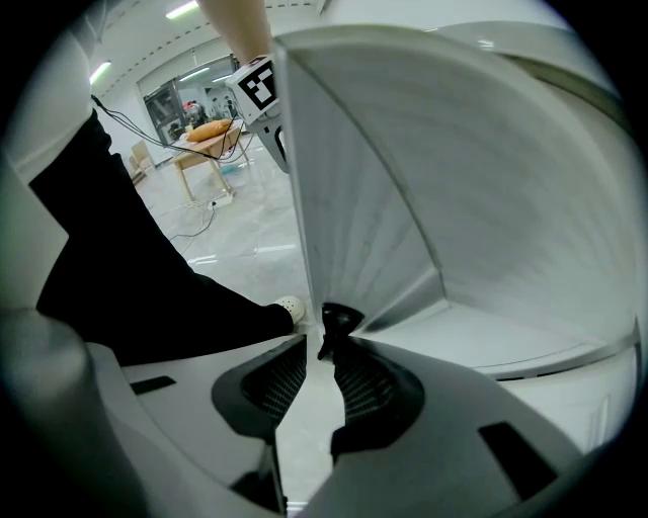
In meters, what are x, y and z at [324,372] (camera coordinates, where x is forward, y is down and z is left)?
(0.500, 0.425, -0.011)

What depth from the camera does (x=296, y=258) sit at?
2.622 ft

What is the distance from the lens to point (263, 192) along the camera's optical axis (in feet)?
3.923

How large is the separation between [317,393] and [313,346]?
17.9 cm

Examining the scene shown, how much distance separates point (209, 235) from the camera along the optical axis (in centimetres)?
95.4

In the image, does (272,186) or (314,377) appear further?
(272,186)

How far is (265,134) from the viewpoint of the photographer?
201mm

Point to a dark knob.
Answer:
(334,319)

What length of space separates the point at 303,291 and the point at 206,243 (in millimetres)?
793

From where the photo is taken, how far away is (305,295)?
2.234 feet

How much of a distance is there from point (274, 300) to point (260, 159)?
1.921 metres

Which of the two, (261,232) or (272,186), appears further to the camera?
(272,186)

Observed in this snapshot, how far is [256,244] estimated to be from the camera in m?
0.872

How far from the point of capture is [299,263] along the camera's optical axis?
780 millimetres

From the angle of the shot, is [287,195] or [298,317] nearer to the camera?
[298,317]

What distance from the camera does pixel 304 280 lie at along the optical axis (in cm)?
72.2

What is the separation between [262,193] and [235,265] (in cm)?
71.5

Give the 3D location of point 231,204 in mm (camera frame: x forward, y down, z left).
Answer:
(1143, -468, 761)
